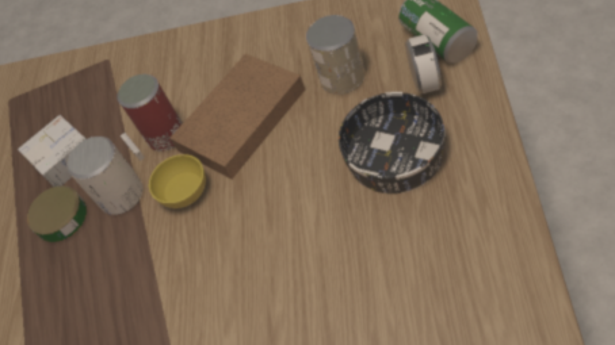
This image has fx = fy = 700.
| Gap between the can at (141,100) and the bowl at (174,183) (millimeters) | 46 |
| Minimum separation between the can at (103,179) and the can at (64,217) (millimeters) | 19 |
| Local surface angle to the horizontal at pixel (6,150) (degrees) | 0 |
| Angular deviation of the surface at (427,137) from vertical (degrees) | 90 |
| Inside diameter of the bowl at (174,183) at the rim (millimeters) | 81 |
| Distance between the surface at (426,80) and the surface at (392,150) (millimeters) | 114 |
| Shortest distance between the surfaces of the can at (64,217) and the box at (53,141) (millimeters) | 19 |
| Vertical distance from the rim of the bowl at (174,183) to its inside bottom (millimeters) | 30 |
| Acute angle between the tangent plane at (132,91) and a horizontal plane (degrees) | 0 |
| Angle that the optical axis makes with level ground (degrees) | 54 |
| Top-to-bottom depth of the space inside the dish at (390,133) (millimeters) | 43 |
